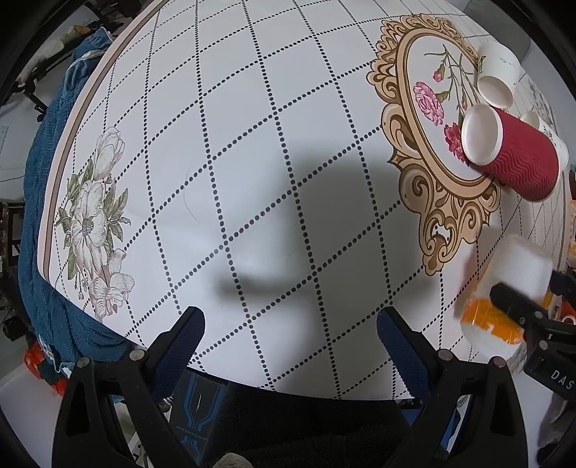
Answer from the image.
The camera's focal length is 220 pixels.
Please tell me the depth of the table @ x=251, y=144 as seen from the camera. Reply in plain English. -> Its depth is about 0.153m.
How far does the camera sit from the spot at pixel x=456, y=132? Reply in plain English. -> Around 0.154m.
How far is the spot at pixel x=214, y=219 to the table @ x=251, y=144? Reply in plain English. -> 0.063m
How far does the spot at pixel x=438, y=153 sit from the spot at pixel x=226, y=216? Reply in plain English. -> Around 0.193m, point to point.
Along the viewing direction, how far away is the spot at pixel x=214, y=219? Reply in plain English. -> I'd say 0.157m.
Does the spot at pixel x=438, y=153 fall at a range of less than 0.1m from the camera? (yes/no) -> no
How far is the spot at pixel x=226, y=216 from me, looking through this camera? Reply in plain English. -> It's roughly 0.157m from the lens.
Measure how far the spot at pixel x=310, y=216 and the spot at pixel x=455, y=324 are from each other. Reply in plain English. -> The distance is about 0.190m.
